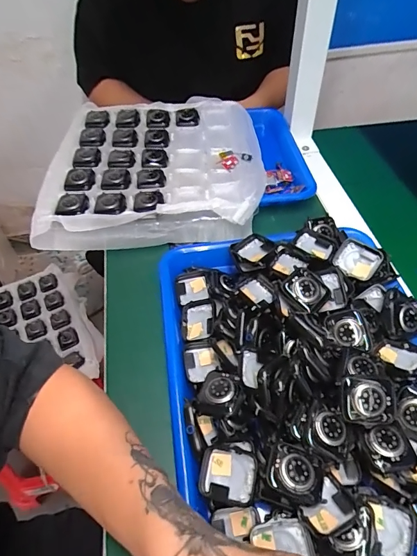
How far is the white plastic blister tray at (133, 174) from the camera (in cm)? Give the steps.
Edges: (40, 187), (266, 178)
Actual size ≈ 33.5 cm
Apparent size = √((266 - 40)² + (187 - 178)²) = 226 px
Focal length ≈ 380 px
Distance = focal length · actual size / apparent size = 380 · 33.5 / 226 = 56.3 cm
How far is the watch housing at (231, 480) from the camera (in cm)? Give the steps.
Edges: (199, 476), (256, 476)
Actual size ≈ 4.3 cm
Apparent size = 256 - 199 = 57 px
Distance = focal length · actual size / apparent size = 380 · 4.3 / 57 = 28.7 cm
